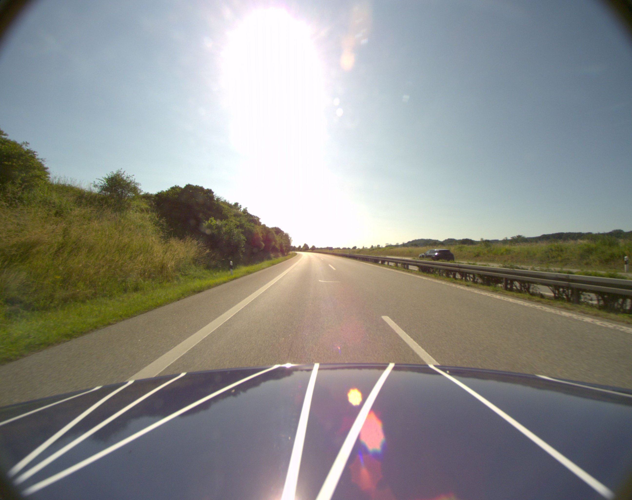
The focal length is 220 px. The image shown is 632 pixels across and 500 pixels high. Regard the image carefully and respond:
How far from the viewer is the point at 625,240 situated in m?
19.6

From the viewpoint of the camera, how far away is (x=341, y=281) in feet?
37.4

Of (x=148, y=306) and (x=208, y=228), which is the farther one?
(x=208, y=228)

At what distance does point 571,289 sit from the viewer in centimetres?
524

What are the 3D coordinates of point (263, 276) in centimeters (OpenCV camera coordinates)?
(-359, 160, 1485)

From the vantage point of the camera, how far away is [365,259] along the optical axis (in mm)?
29671

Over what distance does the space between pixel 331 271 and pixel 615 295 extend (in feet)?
43.4

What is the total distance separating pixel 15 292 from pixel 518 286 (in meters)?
15.7

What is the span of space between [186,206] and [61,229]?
15.0m

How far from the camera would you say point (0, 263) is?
6983 millimetres

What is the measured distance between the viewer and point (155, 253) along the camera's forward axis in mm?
13665

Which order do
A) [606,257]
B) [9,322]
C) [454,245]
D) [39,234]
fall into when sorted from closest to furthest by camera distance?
[9,322]
[39,234]
[606,257]
[454,245]

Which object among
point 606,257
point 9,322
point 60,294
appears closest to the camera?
point 9,322

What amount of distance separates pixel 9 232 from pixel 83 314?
218 inches

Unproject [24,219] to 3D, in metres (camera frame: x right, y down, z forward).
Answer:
(-12.68, -1.42, 9.60)

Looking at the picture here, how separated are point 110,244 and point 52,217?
2934mm

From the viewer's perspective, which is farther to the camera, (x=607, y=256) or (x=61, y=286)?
(x=607, y=256)

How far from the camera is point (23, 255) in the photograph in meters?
7.66

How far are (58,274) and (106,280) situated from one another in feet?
4.75

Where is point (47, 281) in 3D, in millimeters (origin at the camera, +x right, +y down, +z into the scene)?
(-9434, 1005, 7771)

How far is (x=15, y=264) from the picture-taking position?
23.8 feet

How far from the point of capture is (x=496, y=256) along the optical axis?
2863 cm

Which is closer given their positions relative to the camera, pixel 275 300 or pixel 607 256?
pixel 275 300
